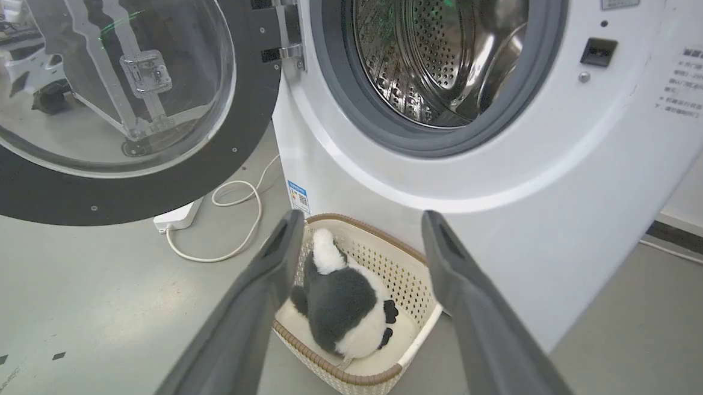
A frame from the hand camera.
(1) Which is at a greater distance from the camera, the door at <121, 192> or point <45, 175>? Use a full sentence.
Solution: Of the door at <121, 192> and point <45, 175>, the one sitting further away is the door at <121, 192>.
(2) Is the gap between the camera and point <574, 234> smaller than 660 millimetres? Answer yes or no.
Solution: Yes
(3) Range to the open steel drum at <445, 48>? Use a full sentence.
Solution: The distance from the camera to the open steel drum at <445, 48> comes out to 651 millimetres.
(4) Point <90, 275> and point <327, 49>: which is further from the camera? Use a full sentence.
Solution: As for point <90, 275> and point <327, 49>, the farther away is point <90, 275>.
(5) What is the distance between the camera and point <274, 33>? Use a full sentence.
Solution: The distance between the lens and point <274, 33> is 457 millimetres.
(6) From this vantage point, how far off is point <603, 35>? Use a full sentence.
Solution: The distance between the lens and point <603, 35> is 238 millimetres.
